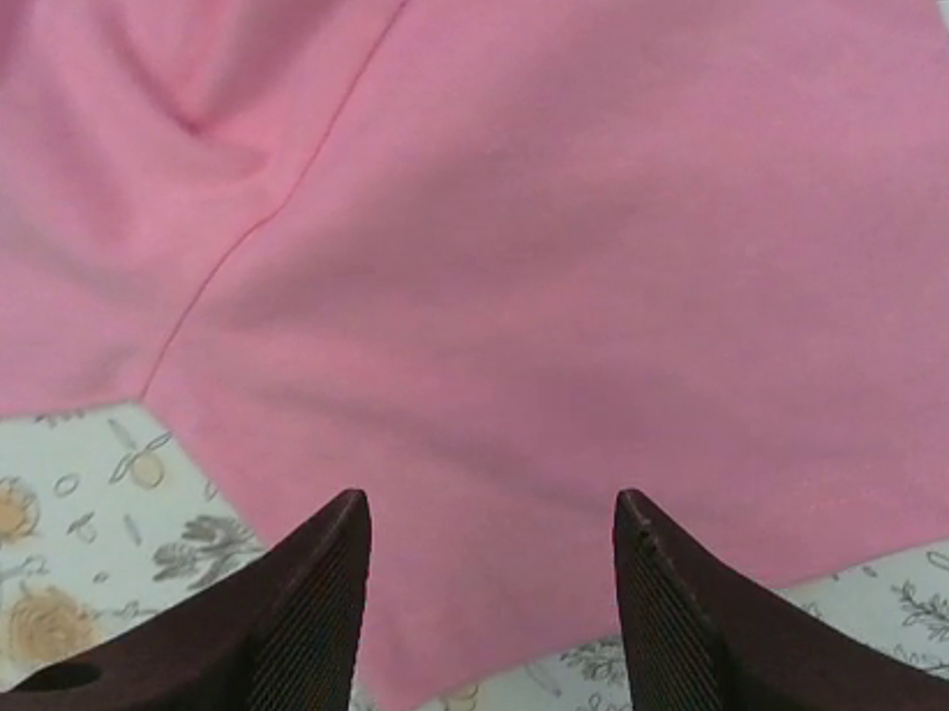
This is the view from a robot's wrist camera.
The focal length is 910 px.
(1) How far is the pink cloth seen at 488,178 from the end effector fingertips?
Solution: 0.08 m
